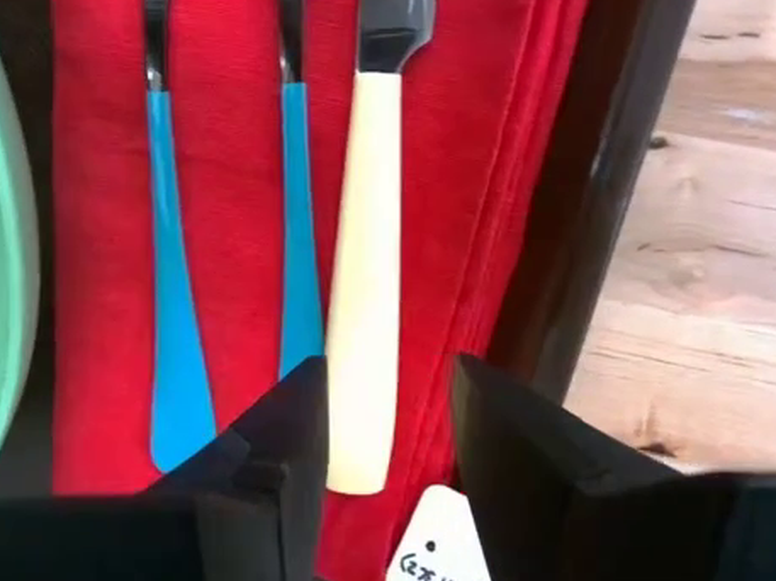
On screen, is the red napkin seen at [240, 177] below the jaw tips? no
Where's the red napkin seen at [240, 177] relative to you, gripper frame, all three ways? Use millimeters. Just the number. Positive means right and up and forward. (-34, 33, 40)
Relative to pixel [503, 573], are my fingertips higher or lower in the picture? higher
